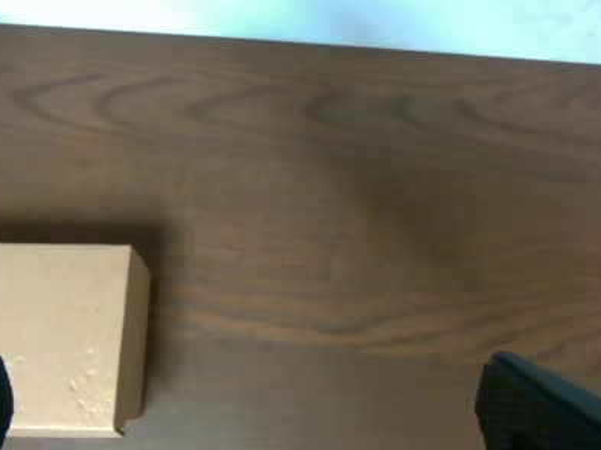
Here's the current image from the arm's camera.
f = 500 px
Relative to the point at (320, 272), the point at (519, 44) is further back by 0.10m.
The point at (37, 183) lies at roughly 0.49m from the camera.
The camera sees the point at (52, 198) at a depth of 0.49m.
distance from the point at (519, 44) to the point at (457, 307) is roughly 0.32m
